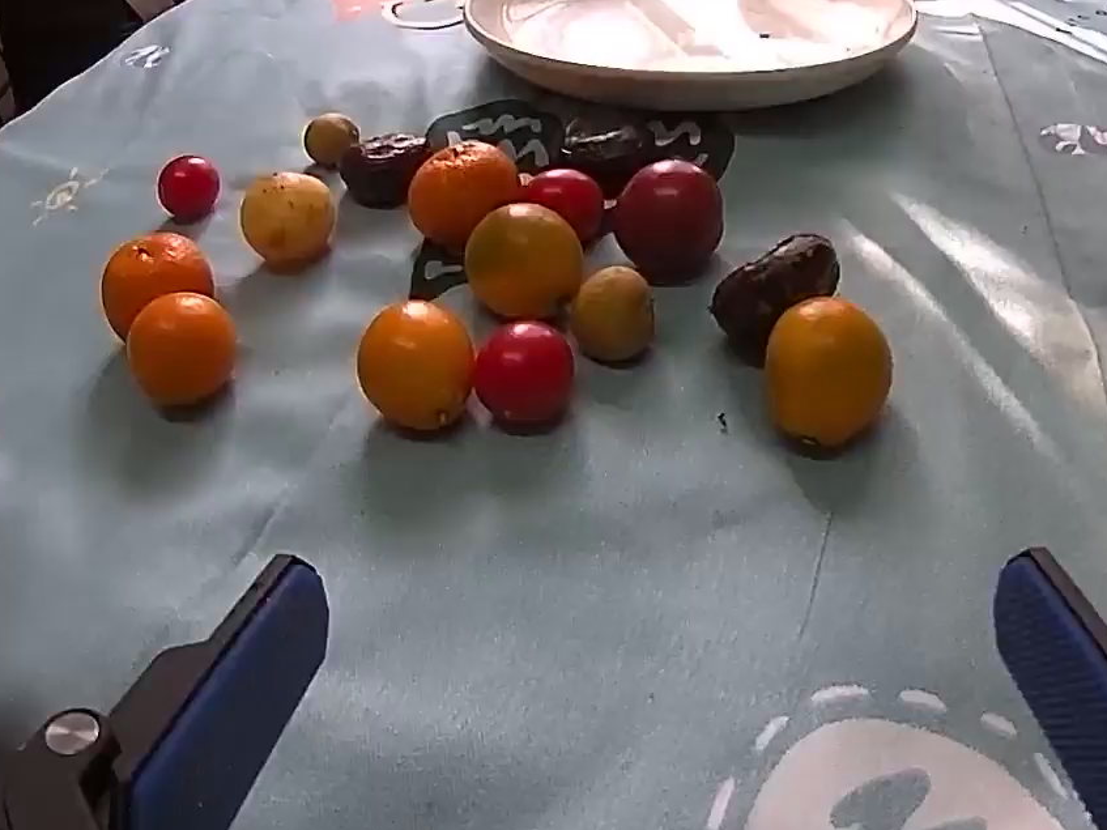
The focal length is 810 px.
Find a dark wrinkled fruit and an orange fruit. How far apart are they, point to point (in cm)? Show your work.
Dark wrinkled fruit: pixel (750, 299), depth ~ 24.0 cm
Orange fruit: pixel (416, 347), depth ~ 22.2 cm
Gap across the image ~ 9.8 cm
Depth gap = 24.0 - 22.2 = 1.8 cm
Straight-line distance = sqrt(gap across the image**2 + depth gap**2) = sqrt(9.8**2 + 1.8**2) = 10.0 cm
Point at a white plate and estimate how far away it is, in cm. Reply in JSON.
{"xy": [642, 22], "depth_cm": 46.7}
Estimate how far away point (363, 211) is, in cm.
32.8
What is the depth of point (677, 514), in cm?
21.0
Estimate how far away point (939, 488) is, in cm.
21.0
